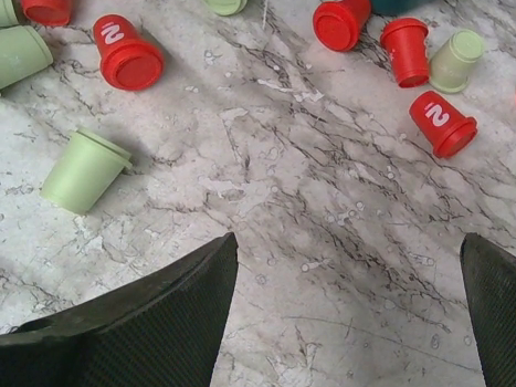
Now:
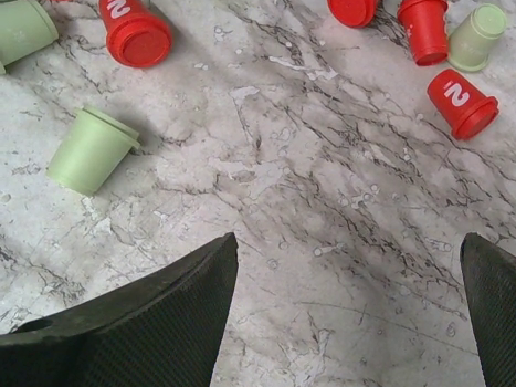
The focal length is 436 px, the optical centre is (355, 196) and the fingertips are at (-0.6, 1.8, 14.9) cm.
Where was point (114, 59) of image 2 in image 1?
[107, 82]
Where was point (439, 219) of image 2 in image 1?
[422, 234]
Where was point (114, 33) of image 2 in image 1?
[108, 58]
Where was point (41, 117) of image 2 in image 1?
[35, 139]
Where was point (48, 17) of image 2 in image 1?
[43, 42]
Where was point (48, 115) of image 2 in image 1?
[41, 137]
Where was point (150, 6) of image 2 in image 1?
[143, 31]
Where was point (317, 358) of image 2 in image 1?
[305, 371]
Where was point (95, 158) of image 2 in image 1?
[87, 178]
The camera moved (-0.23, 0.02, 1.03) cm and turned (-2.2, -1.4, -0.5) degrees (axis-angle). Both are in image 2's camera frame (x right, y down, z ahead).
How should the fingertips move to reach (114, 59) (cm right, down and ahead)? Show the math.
Same point in image 1: (107, 82)
Lens distortion: small
Corrected for the turn = (107, 82) rotated by (2.2, 1.4, 0.5) degrees = (119, 63)
Disparity in x = 119 - 114 = 5 px, too small to triangulate
Depth ≈ 25.5 cm
Right of the camera ≈ -14.3 cm
Down from the camera ≈ -8.1 cm
Offset = (right, down, depth) - fingertips = (-14.3, -8.1, 25.5) - (-0.6, 1.8, 14.9) = (-13.7, -9.9, 10.6) cm
Between the fingers? no
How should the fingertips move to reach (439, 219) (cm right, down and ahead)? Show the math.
Same point in image 1: (422, 234)
Lens distortion: small
Corrected for the turn = (422, 234) rotated by (2.2, 1.4, 0.5) degrees = (432, 218)
Disparity in x = 432 - 439 = -7 px, too small to triangulate
Depth ≈ 28.2 cm
Right of the camera = (x - centre x) * depth / focal length = (439 - 355) * 28.2 / 436 = 5.4 cm
Down from the camera = (y - centre y) * depth / focal length = (219 - 196) * 28.2 / 436 = 1.5 cm
Offset = (right, down, depth) - fingertips = (5.4, 1.5, 28.2) - (-0.6, 1.8, 14.9) = (6.0, -0.3, 13.3) cm
Between the fingers? no
